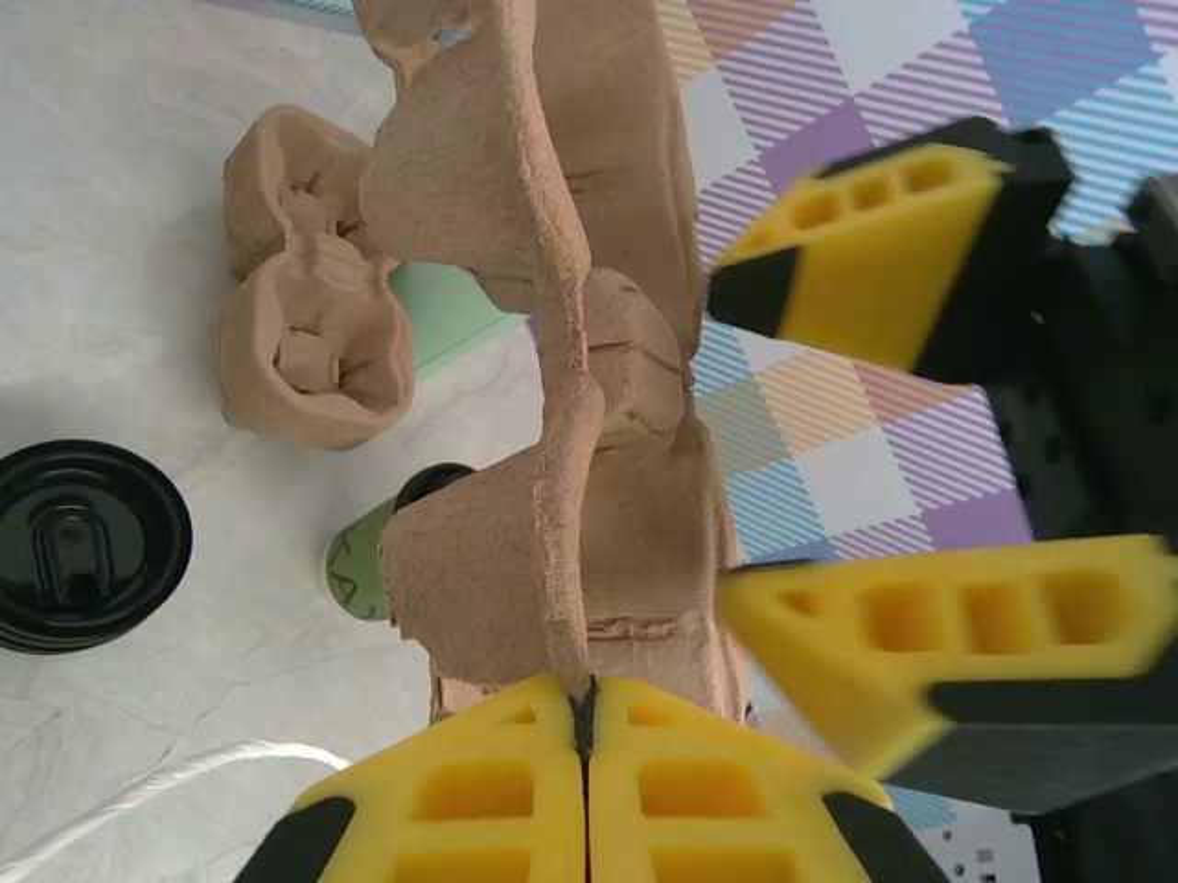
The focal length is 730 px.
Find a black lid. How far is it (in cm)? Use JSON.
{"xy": [96, 528], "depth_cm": 33.3}
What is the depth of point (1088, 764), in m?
0.10
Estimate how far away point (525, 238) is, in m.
0.12
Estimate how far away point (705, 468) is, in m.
0.16
